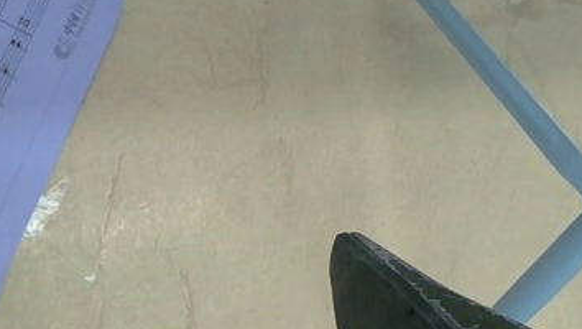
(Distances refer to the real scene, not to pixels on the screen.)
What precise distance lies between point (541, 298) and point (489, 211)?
0.129 m

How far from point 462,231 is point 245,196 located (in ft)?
0.455

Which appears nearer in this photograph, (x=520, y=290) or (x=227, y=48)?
(x=520, y=290)

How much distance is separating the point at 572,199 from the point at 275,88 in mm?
220

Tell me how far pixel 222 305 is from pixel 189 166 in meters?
0.063

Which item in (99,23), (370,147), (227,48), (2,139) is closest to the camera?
(2,139)

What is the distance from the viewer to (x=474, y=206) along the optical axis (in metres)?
0.416

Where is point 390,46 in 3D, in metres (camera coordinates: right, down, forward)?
(0.052, -0.064, 0.395)

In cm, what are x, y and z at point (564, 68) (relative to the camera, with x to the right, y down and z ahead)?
(17.1, -6.2, 47.9)

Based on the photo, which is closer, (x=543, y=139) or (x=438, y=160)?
(x=543, y=139)

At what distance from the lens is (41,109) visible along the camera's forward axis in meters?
0.279

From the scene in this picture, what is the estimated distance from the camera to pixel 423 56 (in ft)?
1.340

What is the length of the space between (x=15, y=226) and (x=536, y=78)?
33.0cm

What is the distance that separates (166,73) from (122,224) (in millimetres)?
71

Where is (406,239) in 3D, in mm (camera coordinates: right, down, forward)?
(58, 38, 384)

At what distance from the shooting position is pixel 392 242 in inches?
14.90

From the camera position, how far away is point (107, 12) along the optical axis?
0.301 metres

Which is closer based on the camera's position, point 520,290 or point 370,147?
point 520,290

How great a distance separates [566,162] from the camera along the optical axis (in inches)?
10.98

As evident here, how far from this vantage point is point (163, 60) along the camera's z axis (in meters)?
0.314

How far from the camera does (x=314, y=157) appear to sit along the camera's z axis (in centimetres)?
35.6

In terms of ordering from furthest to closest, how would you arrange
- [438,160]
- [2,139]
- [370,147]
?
[438,160] > [370,147] > [2,139]

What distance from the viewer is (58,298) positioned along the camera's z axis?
275mm
